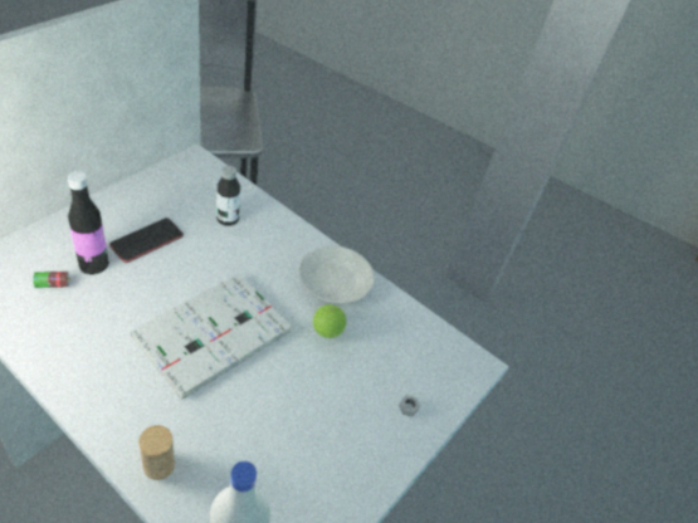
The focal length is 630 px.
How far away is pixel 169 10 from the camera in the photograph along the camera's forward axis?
1.294 metres

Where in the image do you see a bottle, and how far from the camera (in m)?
(240, 513), 0.758 m

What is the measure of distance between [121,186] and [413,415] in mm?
841

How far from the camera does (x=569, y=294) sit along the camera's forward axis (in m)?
2.610

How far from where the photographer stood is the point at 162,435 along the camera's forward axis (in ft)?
3.156

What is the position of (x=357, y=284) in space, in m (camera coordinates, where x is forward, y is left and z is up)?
(1.345, -0.018, -0.050)

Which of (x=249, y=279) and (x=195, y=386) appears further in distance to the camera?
(x=249, y=279)

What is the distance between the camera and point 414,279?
99.70 inches

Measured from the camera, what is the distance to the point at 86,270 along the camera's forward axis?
124.9 centimetres

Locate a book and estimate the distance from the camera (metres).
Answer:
[209, 335], 1.183 metres

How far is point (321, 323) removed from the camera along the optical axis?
1.205 metres

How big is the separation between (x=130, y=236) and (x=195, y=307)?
9.74 inches

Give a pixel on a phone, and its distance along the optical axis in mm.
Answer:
[146, 240], 1334 mm

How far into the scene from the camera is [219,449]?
3.451 feet

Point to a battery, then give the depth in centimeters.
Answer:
(50, 279), 119.9 centimeters

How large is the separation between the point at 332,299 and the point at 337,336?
92 mm

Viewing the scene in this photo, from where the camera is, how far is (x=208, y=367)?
1134mm

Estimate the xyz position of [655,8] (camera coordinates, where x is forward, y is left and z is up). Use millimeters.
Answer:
(2506, -1197, 990)

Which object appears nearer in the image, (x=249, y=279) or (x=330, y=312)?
(x=330, y=312)

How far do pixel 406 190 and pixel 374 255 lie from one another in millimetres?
473
